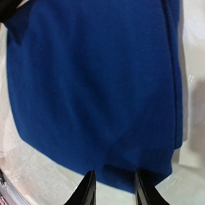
### Depth reading at pixel x=190, y=58 in cm?
8.8

### I need to know: is pixel x=193, y=122 nearer the camera than the cloth @ x=91, y=85 is? Reply YES or NO.
YES

### I'm wondering how far the cloth @ x=91, y=85 is from pixel x=190, y=58. Measure in cm.
8.4

### the depth at pixel x=102, y=57 in cm?
11.7

### depth check: pixel x=23, y=148 vs pixel x=148, y=103, which is farther
pixel x=23, y=148

